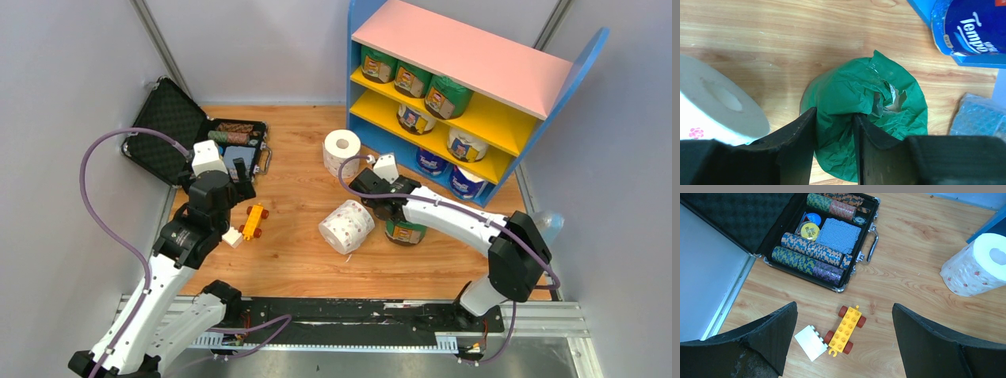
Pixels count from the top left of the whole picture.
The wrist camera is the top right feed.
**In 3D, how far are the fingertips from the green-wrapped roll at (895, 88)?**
5.9 cm.

